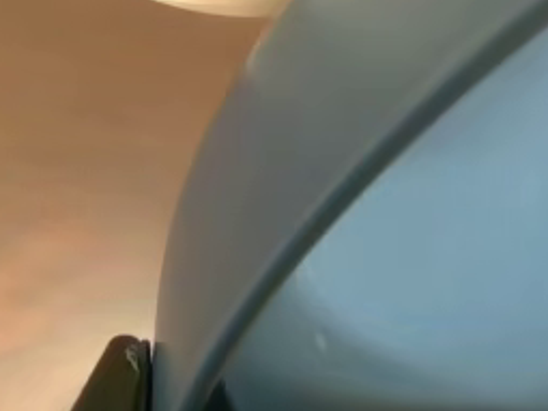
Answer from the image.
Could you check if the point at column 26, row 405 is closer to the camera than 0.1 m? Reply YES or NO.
NO.
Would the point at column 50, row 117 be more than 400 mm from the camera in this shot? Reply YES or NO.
NO.
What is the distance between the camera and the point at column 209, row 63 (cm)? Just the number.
26.6
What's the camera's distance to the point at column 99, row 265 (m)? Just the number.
0.285
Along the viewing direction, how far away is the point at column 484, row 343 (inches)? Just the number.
6.1
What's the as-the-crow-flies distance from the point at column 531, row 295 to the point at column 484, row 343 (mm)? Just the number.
13
